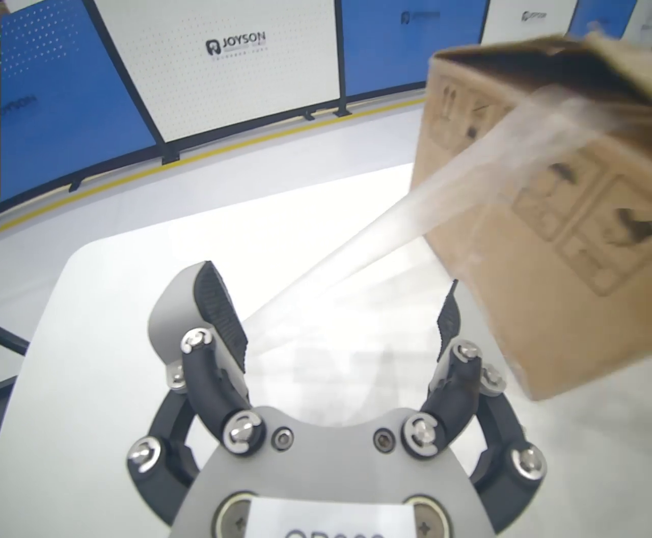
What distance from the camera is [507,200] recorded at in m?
0.156

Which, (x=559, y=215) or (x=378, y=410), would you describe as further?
(x=378, y=410)

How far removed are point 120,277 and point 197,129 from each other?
76.95 inches

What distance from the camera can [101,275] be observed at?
29.4 cm

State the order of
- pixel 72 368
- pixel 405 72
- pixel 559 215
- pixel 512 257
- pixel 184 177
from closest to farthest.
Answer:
pixel 559 215
pixel 512 257
pixel 72 368
pixel 184 177
pixel 405 72

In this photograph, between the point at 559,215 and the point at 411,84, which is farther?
the point at 411,84

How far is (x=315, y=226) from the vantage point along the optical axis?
1.019 ft

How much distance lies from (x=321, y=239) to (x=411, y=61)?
8.371ft

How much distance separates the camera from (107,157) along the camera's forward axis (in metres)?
1.604

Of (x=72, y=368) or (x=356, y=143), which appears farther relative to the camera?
(x=356, y=143)

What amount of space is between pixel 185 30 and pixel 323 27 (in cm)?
91.7

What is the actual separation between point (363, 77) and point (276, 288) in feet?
7.808

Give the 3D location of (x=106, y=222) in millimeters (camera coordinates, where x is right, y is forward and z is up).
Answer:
(-1324, 1367, 275)

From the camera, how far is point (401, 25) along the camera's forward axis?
1.785m

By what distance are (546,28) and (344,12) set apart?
221.7 centimetres

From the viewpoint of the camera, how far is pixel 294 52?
1681 millimetres

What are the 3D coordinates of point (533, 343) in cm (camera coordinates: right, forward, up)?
(14.0, 16.2, -5.1)

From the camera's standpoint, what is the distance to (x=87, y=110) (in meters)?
1.391

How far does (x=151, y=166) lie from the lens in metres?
1.738

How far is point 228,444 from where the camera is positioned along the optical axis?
0.055m

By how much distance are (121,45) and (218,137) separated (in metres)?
0.740

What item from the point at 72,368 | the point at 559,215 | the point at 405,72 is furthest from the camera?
the point at 405,72

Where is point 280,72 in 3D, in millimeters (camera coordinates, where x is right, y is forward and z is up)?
(-369, 1735, 1453)
